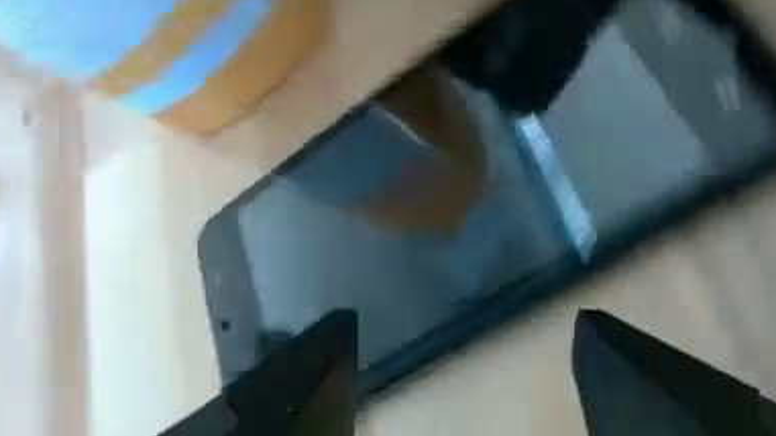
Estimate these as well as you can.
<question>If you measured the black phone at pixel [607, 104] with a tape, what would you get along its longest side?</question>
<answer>16 centimetres</answer>
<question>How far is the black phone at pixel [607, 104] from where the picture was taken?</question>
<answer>14 centimetres</answer>
